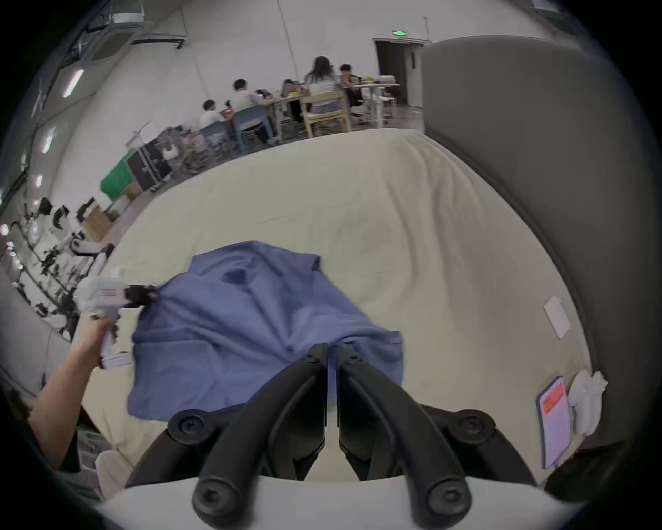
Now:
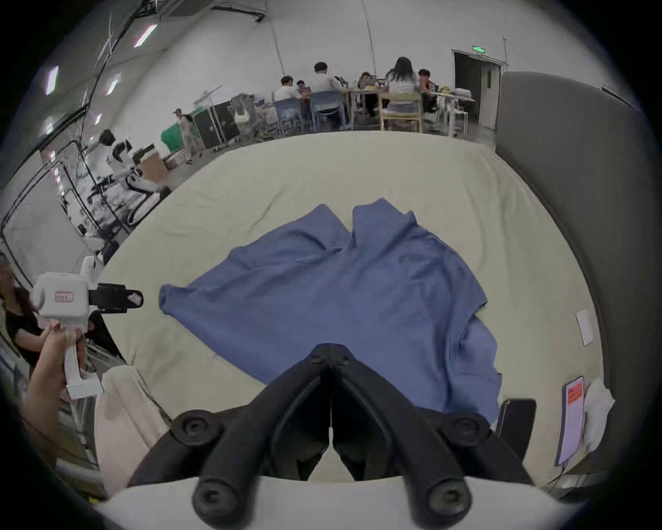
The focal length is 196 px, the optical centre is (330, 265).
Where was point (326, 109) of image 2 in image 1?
[251, 126]
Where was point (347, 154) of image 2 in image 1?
[258, 178]
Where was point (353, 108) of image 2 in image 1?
[278, 119]
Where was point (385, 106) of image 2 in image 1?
[308, 110]
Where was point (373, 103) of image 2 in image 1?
[299, 109]
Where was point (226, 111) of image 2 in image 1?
[155, 149]
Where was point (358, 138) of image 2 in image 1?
[273, 156]
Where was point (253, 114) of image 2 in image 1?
[181, 146]
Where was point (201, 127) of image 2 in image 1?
[135, 170]
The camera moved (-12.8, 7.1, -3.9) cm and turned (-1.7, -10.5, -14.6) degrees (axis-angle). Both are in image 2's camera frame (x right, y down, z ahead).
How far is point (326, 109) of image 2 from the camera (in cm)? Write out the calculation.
In image 1: (251, 126)
Lens distortion: too large to triangulate
Estimated depth ≈ 229.9 cm
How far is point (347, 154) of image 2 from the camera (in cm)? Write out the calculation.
In image 1: (258, 178)
Lens distortion: too large to triangulate
Estimated depth ≈ 76.4 cm
